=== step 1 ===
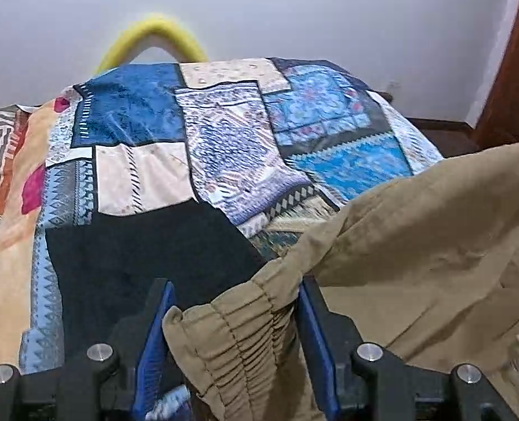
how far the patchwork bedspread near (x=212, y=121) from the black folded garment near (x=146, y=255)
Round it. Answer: 30 cm
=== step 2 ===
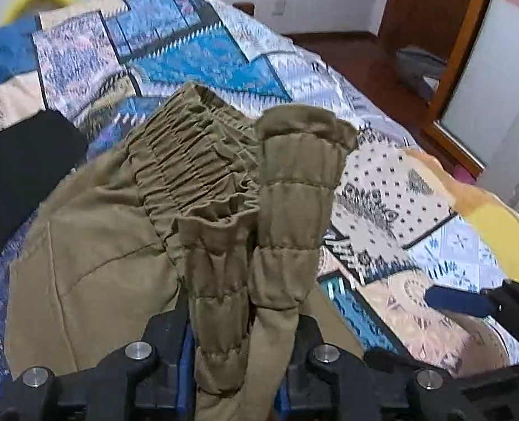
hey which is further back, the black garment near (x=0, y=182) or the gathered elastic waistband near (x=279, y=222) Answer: the black garment
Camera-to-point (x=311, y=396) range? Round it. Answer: 7 cm
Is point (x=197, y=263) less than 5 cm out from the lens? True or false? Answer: false
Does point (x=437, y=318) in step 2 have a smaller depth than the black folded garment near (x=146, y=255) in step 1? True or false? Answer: true
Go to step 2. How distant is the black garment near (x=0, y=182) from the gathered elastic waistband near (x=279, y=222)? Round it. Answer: 48 cm
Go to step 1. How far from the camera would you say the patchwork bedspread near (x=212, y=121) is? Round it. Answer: 60 cm
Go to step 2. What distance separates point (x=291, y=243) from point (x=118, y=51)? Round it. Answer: 71 cm
